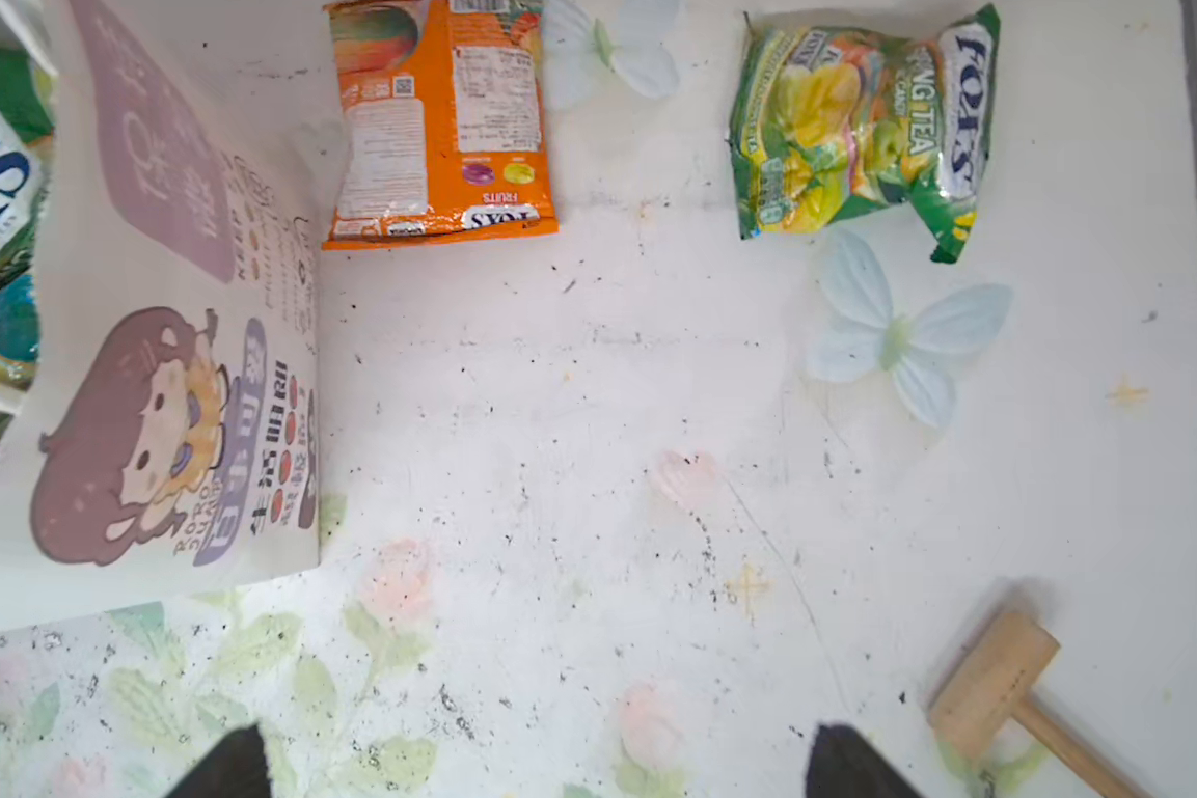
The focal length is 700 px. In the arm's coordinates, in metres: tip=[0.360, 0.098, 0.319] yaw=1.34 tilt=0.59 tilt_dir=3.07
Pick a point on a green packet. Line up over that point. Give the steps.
Green packet: at (867, 129)
Going straight down, the gripper lands at: (587, 529)
Error right in the image ~ 0.143 m
Error up in the image ~ 0.191 m
Image right, in the arm's axes = (cos(yaw), sin(yaw)) = (cos(1.34), sin(1.34)) = (0.229, 0.973)
Image up, in the arm's axes = (-sin(yaw), cos(yaw)) = (-0.973, 0.229)
Move = error right * image right + error up * image up = 0.143 * (0.229, 0.973) + 0.191 * (-0.973, 0.229) = (-0.153, 0.183) m
Target = tip + move = (0.360, 0.098) + (-0.153, 0.183) = (0.207, 0.281) m
Distance to move = sqrt((-0.153)**2 + 0.183**2) = 0.239 m
Lined up before moving (within 0.02 m)? 0.239 >= 0.02, so no
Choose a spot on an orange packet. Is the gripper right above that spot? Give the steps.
Orange packet: at (438, 118)
Going straight down, the gripper lands at: (587, 529)
Error right in the image ~ -0.081 m
Error up in the image ~ 0.218 m
Image right, in the arm's axes = (cos(yaw), sin(yaw)) = (cos(1.34), sin(1.34)) = (0.229, 0.973)
Image up, in the arm's axes = (-sin(yaw), cos(yaw)) = (-0.973, 0.229)
Move = error right * image right + error up * image up = -0.081 * (0.229, 0.973) + 0.218 * (-0.973, 0.229) = (-0.231, -0.029) m
Target = tip + move = (0.360, 0.098) + (-0.231, -0.029) = (0.129, 0.069) m
Distance to move = sqrt((-0.231)**2 + (-0.029)**2) = 0.233 m
Lined up (within 0.02 m)? 0.233 >= 0.02, so no
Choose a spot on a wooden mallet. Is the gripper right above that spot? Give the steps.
Wooden mallet: at (997, 679)
Going straight down, the gripper lands at: (587, 529)
Error right in the image ~ 0.205 m
Error up in the image ~ -0.066 m
Image right, in the arm's axes = (cos(yaw), sin(yaw)) = (cos(1.34), sin(1.34)) = (0.229, 0.973)
Image up, in the arm's axes = (-sin(yaw), cos(yaw)) = (-0.973, 0.229)
Move = error right * image right + error up * image up = 0.205 * (0.229, 0.973) + (-0.066) * (-0.973, 0.229) = (0.111, 0.184) m
Target = tip + move = (0.360, 0.098) + (0.111, 0.184) = (0.471, 0.282) m
Distance to move = sqrt(0.111**2 + 0.184**2) = 0.215 m
Lined up (within 0.02 m)? 0.215 >= 0.02, so no
